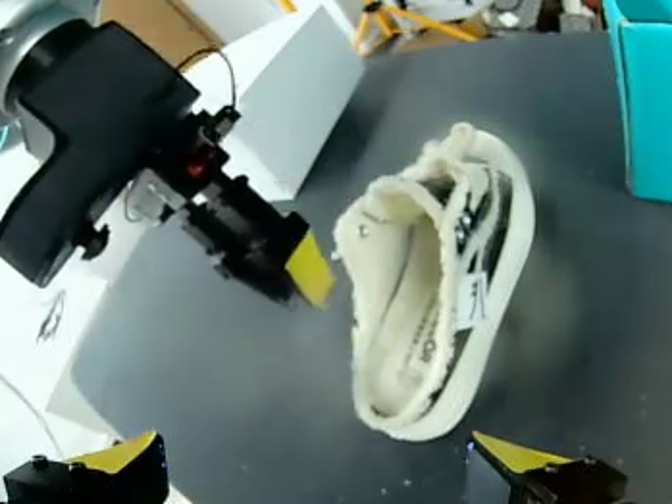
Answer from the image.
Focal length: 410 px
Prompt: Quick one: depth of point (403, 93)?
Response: 53.3 centimeters.

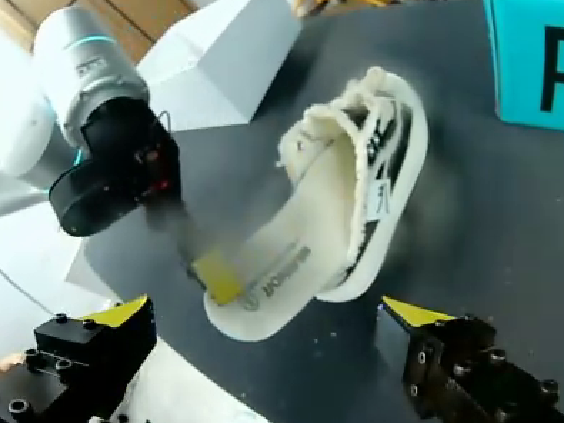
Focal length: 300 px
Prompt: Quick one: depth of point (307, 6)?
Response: 192.9 centimeters.

